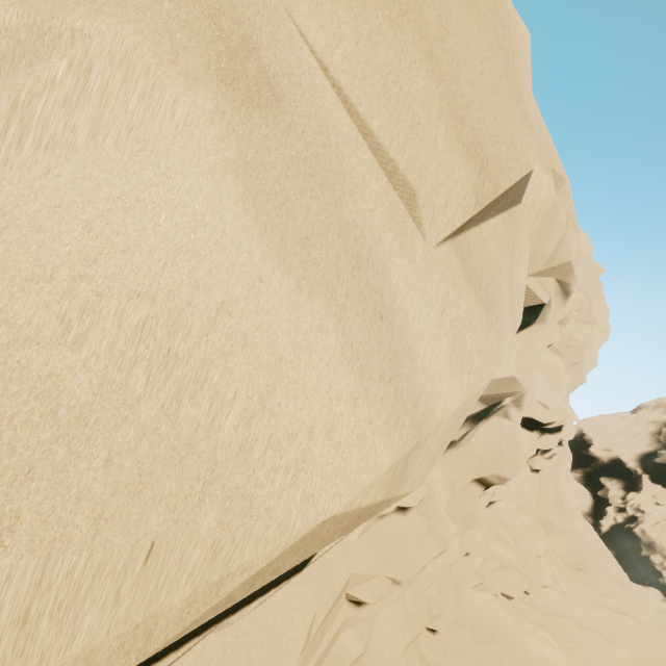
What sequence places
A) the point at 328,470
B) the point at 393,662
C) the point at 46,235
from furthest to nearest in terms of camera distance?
the point at 393,662 → the point at 328,470 → the point at 46,235

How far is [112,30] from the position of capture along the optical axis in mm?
1066

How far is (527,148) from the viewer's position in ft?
7.93

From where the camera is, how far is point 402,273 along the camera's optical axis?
1687 mm

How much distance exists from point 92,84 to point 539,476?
2166 centimetres

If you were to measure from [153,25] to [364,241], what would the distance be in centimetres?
107

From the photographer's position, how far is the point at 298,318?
4.25 ft

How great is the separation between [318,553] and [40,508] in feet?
12.8

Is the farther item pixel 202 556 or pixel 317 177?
pixel 317 177

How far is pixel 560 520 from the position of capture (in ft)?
59.0

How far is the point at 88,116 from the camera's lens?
1.07m

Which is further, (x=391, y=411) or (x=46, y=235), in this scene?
(x=391, y=411)

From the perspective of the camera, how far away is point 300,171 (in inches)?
55.5

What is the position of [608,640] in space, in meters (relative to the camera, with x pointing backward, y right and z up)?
(-14.42, 11.92, -13.32)

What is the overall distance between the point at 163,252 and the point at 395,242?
42.6 inches

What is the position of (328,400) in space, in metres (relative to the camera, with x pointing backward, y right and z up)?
(-1.34, -0.02, -0.27)

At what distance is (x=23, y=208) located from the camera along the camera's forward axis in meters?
0.99

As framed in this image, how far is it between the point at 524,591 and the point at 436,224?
17.5m

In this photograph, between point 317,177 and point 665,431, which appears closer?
point 317,177

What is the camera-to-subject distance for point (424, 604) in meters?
8.76

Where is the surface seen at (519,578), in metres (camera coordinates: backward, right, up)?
(-12.18, 6.83, -8.96)

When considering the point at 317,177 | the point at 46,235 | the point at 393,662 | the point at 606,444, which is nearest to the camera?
the point at 46,235

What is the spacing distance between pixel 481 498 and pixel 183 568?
490 inches
